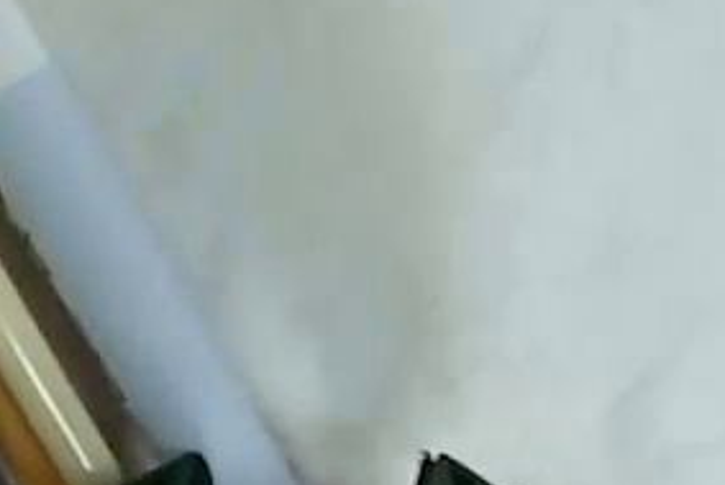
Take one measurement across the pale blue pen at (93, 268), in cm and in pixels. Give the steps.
True size ≈ 1.2 cm
Edge pixels: (57, 290), (154, 234)
Size in pixels = sqrt((154 - 57)^2 + (290 - 234)^2) = 112 px
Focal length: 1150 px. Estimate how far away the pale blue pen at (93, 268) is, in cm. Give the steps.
Distance = focal length * true size / size in pixels = 1150 * 1.2 / 112 = 12.3 cm
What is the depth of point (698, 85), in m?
0.123
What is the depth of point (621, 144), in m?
0.125
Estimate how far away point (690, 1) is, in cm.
12.1
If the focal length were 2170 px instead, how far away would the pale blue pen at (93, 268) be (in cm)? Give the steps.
Distance = focal length * true size / size in pixels = 2170 * 1.2 / 112 = 23.2 cm
